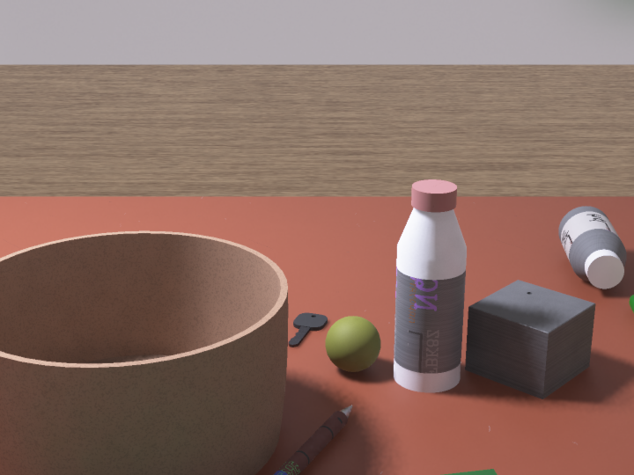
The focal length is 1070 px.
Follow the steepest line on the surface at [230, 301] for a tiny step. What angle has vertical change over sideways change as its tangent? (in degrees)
88
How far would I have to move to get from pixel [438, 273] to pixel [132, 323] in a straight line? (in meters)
0.224
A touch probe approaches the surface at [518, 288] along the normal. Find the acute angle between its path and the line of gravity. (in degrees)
0
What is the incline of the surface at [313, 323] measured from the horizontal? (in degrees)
2
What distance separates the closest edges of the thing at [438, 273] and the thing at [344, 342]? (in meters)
0.010
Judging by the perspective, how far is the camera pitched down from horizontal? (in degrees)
21
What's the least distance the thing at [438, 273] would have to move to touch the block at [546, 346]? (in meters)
0.007
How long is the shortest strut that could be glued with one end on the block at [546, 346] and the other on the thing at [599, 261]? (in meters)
0.108
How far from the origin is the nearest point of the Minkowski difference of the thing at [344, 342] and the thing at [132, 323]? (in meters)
0.051
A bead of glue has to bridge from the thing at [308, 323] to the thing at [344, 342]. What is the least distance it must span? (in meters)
0.036
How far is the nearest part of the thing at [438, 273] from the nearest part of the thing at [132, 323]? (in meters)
0.086
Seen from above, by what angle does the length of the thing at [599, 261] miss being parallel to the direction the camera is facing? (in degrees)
3
